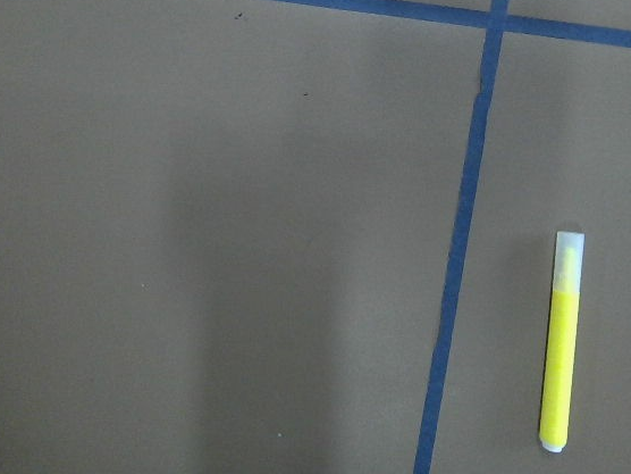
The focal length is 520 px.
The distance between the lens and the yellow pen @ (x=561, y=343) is 0.32 m.
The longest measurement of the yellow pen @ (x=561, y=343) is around 0.14 m.
